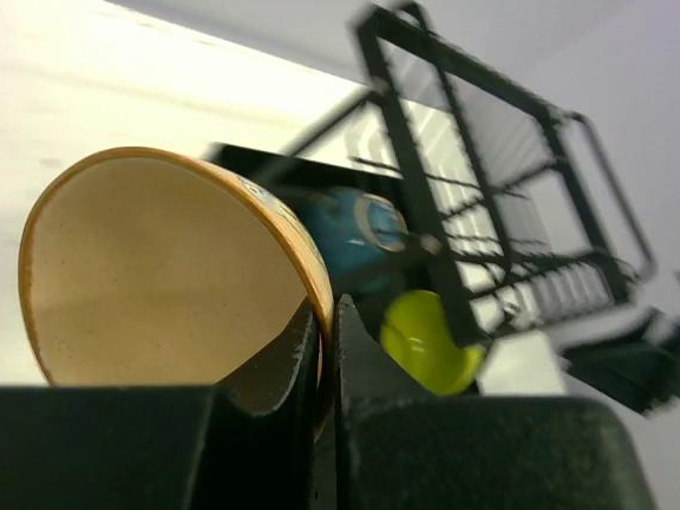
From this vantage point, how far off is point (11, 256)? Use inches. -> 13.6in
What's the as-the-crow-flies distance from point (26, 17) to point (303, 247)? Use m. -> 0.449m
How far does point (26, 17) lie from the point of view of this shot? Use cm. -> 41.6cm
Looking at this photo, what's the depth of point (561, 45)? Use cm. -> 85.1cm
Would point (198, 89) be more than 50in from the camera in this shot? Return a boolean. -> False
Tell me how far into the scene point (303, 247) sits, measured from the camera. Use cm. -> 12.9cm
